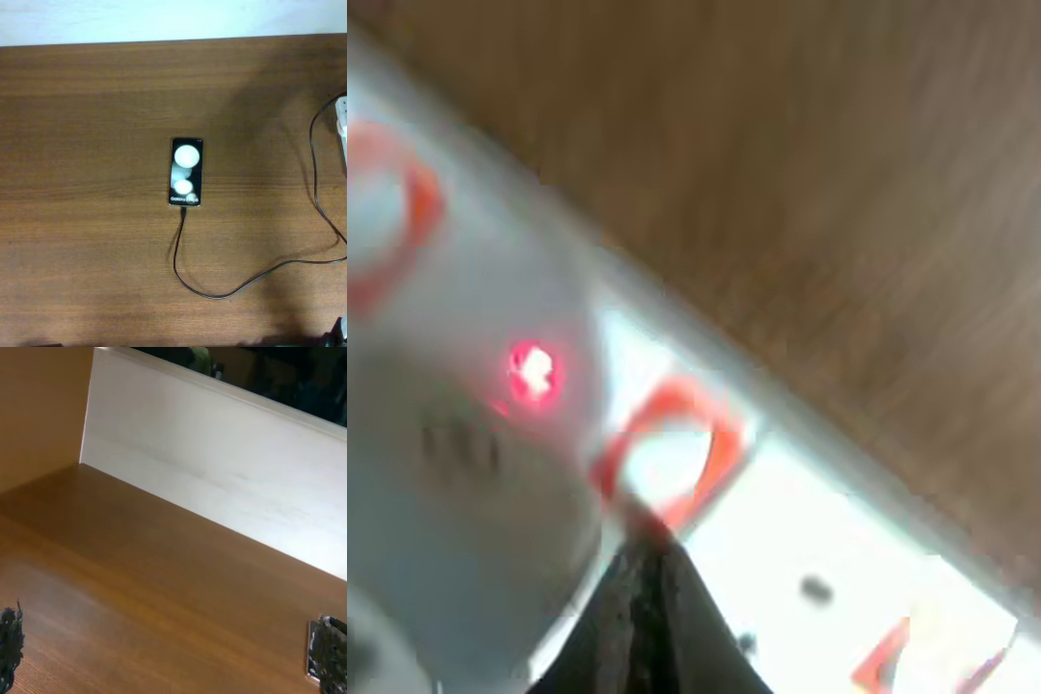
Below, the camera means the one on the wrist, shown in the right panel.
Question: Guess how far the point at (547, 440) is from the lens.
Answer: approximately 0.091 m

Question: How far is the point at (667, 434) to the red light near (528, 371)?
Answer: approximately 0.022 m

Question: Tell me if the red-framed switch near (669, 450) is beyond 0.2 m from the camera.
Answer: no

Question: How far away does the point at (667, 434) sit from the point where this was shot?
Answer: approximately 0.092 m

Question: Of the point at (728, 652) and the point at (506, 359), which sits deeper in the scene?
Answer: the point at (506, 359)

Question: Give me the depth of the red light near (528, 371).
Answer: approximately 0.089 m

